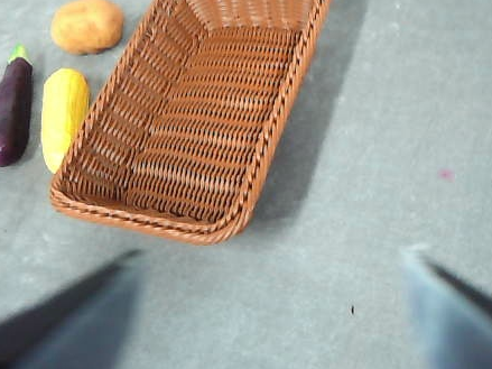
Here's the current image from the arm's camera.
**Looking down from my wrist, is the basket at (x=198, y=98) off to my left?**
Yes

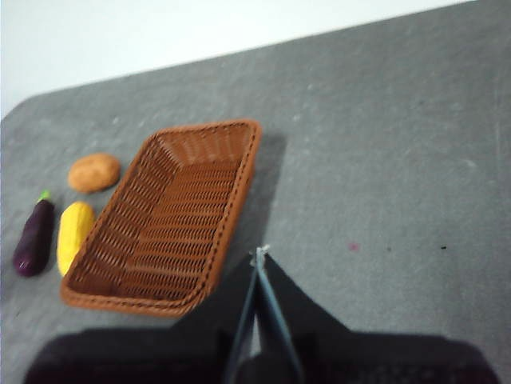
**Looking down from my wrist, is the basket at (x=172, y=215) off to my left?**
Yes

